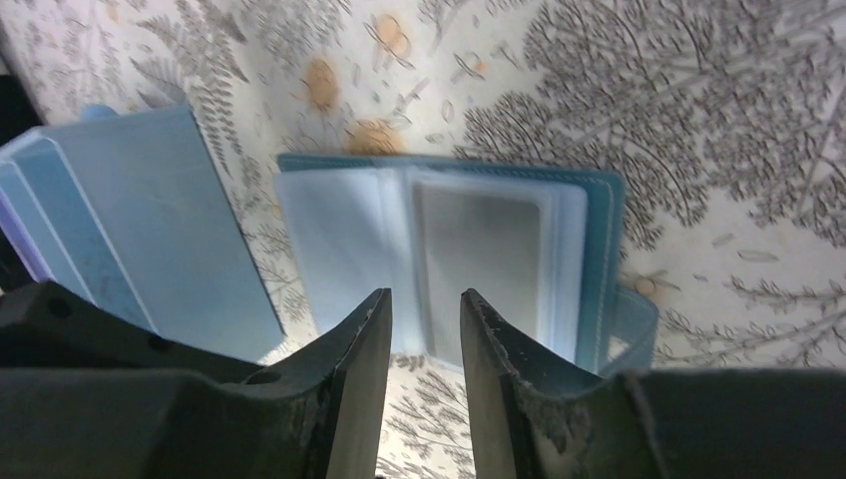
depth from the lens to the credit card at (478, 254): 16.9 cm
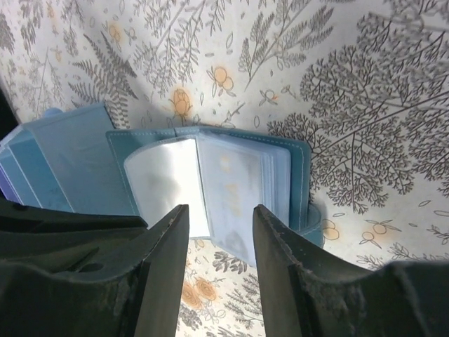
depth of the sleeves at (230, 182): 20.9 cm
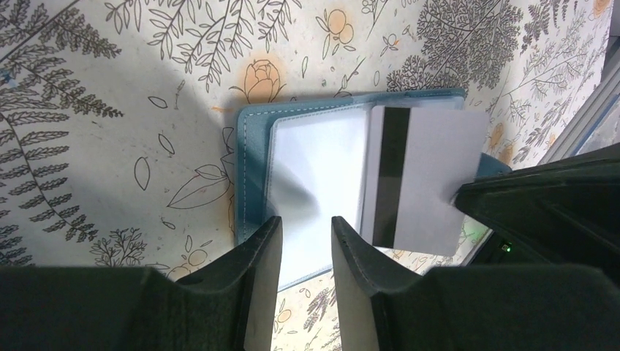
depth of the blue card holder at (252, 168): 13.5 cm
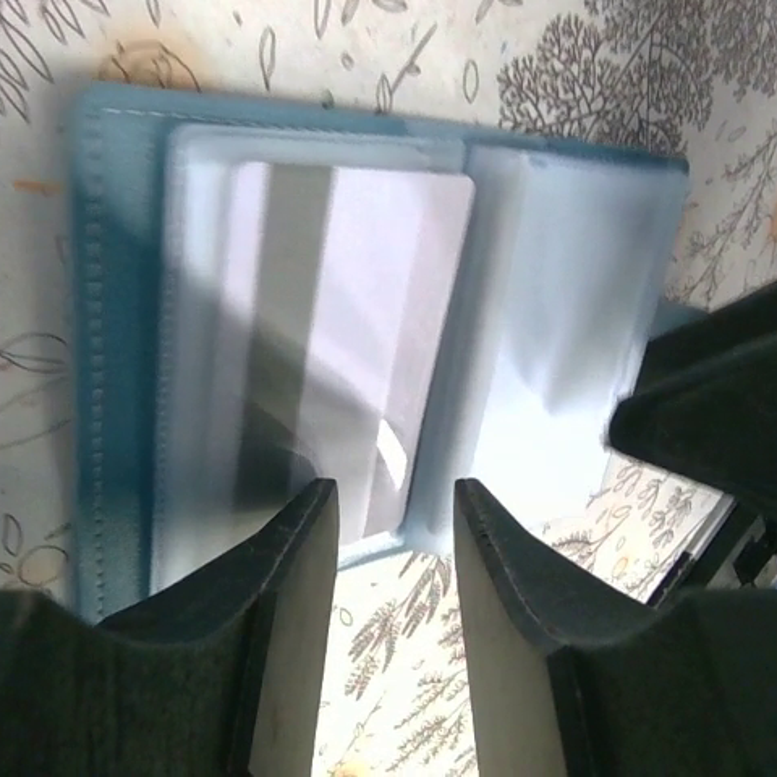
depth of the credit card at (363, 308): 13.7 cm
